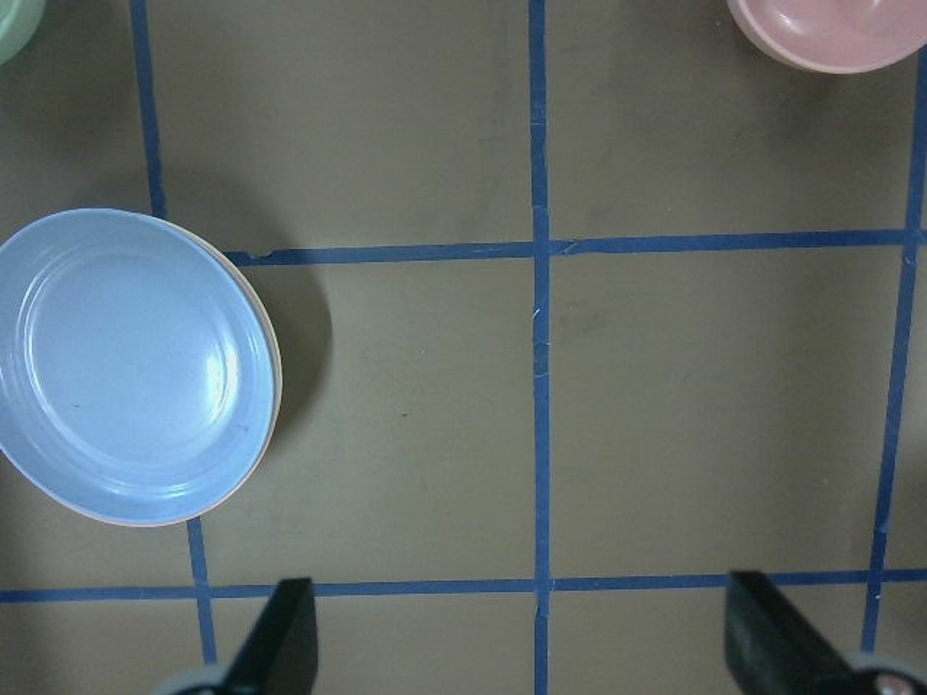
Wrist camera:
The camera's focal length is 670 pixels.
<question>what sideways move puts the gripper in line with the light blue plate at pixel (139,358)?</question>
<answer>Roughly 22.9 cm left for the light blue plate at pixel (139,358).</answer>
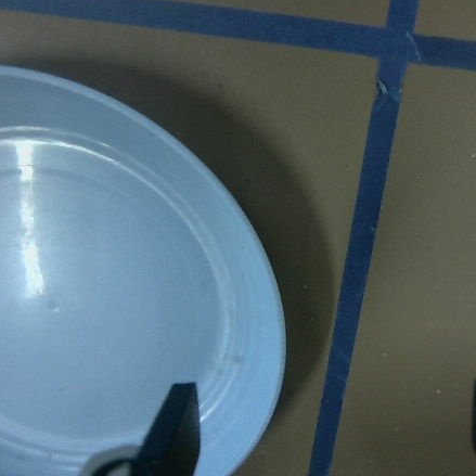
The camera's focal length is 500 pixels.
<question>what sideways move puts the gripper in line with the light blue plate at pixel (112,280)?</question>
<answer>Roughly 8.8 cm left for the light blue plate at pixel (112,280).</answer>
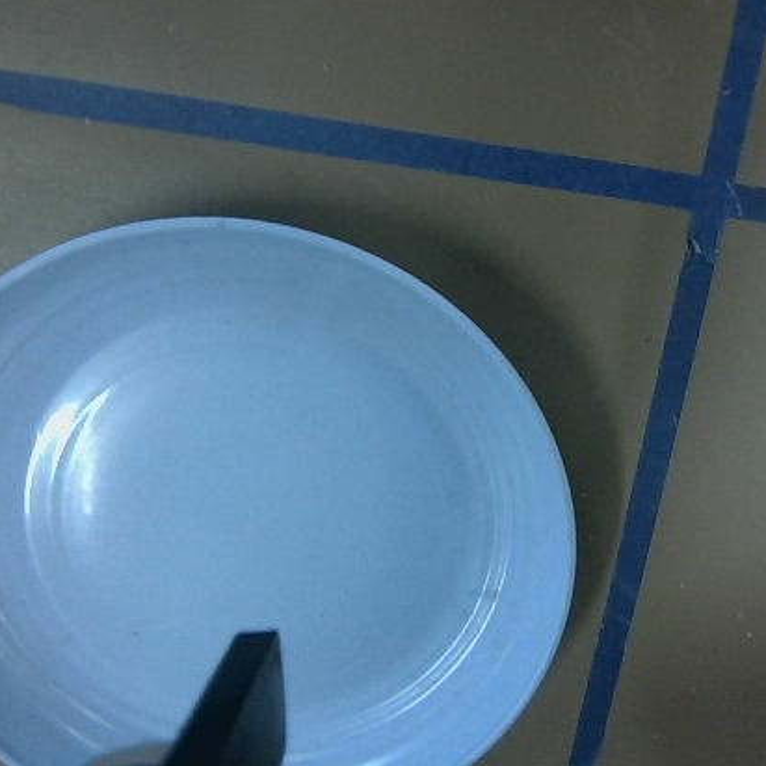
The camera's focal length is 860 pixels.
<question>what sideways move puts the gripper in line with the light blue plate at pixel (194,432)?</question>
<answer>Roughly 9.7 cm left for the light blue plate at pixel (194,432).</answer>
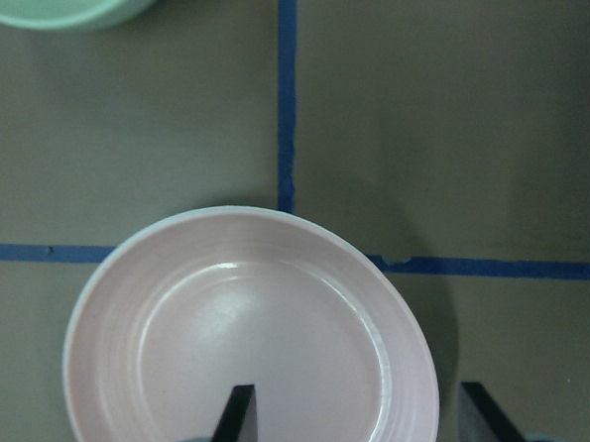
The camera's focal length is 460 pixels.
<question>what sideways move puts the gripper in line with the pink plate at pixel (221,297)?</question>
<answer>Roughly 6.9 cm left for the pink plate at pixel (221,297).</answer>
